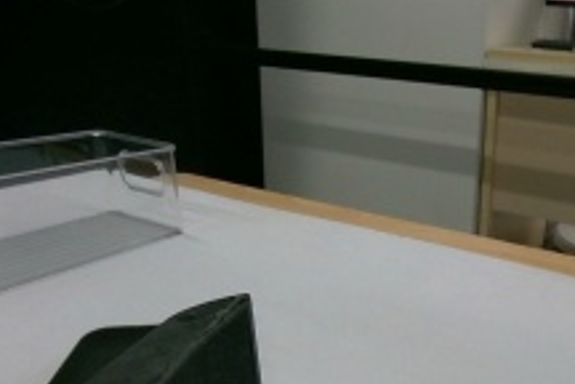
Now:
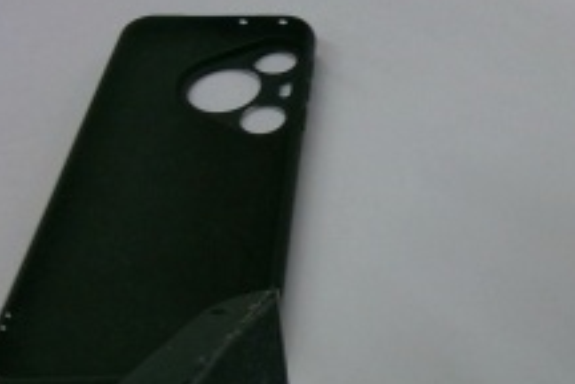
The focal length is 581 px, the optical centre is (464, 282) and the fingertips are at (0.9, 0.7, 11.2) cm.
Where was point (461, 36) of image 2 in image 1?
[350, 326]
